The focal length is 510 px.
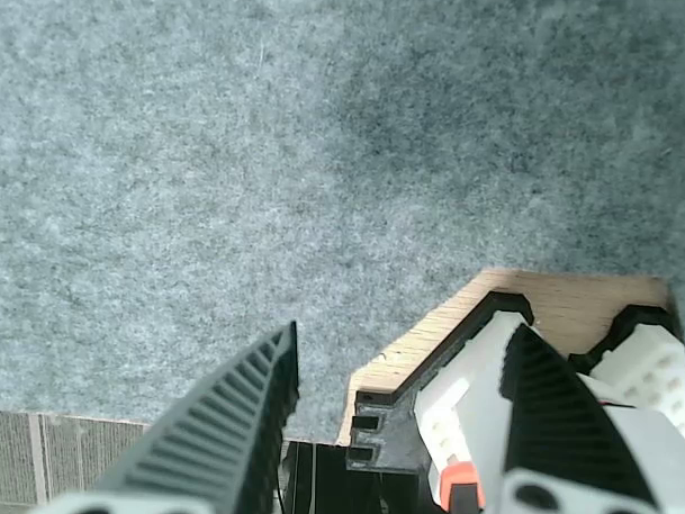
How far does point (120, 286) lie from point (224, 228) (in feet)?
0.149

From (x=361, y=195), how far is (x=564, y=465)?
0.361ft

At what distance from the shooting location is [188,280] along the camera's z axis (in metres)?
0.186

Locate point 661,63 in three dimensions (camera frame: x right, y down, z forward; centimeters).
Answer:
(9.9, -6.0, 15.8)

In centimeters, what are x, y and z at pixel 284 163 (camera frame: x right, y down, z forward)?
(-2.0, -3.1, 16.9)

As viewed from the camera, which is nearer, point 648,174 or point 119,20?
point 119,20

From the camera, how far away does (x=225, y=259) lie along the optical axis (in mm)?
183

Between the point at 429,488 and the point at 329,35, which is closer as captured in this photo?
the point at 329,35

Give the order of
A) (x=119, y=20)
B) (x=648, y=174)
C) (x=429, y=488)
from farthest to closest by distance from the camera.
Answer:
(x=429, y=488), (x=648, y=174), (x=119, y=20)

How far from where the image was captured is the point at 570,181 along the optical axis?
0.170 metres

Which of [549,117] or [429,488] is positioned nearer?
[549,117]

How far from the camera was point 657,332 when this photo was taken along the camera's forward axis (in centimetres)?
19.3

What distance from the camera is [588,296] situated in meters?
0.195

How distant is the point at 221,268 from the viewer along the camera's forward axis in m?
0.184

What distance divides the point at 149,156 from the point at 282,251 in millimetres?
54

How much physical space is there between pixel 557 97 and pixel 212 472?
0.476ft

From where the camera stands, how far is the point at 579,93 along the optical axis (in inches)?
6.29

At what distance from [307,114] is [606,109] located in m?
0.095

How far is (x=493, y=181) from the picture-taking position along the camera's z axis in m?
0.169

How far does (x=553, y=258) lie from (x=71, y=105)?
168 mm

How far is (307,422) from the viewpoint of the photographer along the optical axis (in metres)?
0.214

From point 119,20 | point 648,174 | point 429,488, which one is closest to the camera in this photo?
point 119,20

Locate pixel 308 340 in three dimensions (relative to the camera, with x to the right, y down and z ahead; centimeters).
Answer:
(-1.3, 3.2, 19.7)
